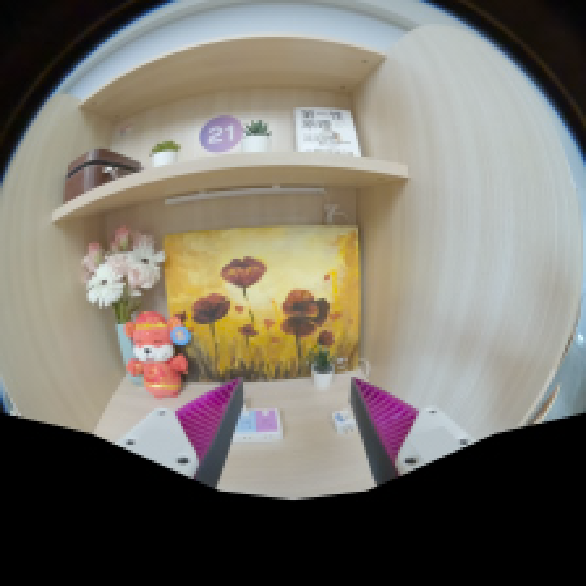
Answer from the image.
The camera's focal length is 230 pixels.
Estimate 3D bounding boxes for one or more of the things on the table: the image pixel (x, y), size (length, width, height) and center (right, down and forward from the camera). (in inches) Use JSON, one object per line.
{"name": "small white box", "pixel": [344, 422], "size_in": [1.7, 1.6, 1.0], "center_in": [4.2, 11.0, 16.9]}

